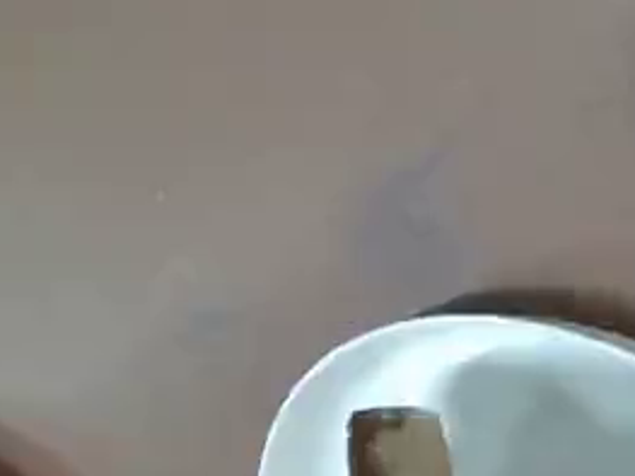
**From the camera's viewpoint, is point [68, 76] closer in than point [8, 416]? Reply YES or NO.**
YES.

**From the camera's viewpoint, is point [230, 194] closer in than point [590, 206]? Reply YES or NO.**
NO.

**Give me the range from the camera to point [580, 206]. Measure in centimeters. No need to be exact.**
20 centimetres.

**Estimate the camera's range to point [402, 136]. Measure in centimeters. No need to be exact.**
22 centimetres.

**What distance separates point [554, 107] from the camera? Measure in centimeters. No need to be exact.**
19 centimetres.

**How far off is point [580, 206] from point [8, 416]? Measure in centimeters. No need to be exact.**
28 centimetres.

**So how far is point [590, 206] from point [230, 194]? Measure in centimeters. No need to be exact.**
11 centimetres.

